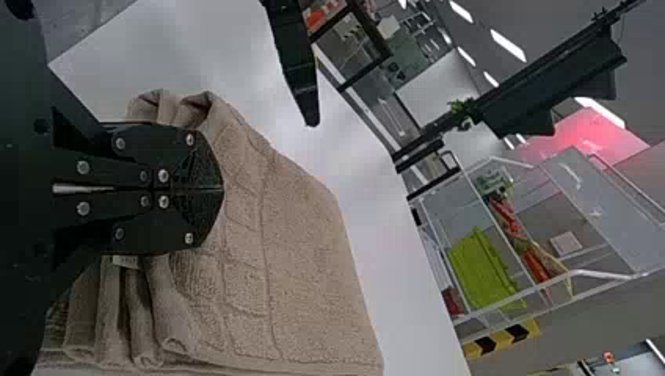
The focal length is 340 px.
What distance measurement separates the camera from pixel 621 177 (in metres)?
1.825

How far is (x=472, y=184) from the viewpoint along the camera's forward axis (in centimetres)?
181.5

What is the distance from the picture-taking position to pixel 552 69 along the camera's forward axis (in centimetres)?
185.5

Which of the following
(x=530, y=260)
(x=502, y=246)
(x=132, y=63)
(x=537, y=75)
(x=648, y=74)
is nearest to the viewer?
(x=132, y=63)

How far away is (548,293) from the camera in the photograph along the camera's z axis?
137.1cm

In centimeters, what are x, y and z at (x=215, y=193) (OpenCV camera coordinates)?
(-6.8, 0.4, 18.9)

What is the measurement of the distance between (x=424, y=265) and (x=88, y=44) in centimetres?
55.6

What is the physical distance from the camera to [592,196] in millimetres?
1590

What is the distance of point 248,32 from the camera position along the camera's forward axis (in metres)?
0.510

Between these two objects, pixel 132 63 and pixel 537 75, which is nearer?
pixel 132 63

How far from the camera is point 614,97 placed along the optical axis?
1.932 meters

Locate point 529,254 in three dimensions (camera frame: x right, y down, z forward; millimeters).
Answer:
(798, 284, 1409)

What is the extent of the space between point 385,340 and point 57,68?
0.342 metres

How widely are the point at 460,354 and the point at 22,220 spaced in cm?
54.9

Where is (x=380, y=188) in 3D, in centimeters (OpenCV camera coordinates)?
(8.1, 0.4, 64.9)

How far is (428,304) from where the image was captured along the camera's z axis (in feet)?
1.690

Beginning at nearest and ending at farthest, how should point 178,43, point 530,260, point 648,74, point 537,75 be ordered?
point 178,43
point 530,260
point 537,75
point 648,74

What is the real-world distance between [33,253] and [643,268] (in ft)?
5.969

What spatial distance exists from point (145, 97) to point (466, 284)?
1.550 meters

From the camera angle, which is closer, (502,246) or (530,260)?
(530,260)

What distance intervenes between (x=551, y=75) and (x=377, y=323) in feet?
6.664

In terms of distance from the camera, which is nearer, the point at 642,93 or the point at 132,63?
the point at 132,63

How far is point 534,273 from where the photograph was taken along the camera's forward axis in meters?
1.378
